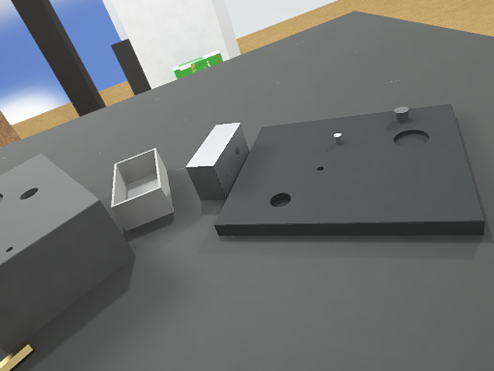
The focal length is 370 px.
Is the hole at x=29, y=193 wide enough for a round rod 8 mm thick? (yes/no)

yes

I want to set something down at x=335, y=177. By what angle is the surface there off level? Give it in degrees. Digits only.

0

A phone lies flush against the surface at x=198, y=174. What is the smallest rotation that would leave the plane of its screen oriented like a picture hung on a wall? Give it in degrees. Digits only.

0

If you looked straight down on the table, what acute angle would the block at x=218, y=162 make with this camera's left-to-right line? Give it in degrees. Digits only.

72

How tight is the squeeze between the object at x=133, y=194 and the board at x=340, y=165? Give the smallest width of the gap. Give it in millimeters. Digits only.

55

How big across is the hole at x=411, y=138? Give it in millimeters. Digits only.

26

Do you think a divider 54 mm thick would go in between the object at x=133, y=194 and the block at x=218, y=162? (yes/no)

no

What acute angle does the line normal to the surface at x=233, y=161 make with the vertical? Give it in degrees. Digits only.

90

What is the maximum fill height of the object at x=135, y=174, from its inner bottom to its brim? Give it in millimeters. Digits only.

25

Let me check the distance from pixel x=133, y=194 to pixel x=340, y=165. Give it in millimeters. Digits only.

200

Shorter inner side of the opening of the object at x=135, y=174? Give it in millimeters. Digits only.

40

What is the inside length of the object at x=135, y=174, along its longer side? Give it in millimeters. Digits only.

76

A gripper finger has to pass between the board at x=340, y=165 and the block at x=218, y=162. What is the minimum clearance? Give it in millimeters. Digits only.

6

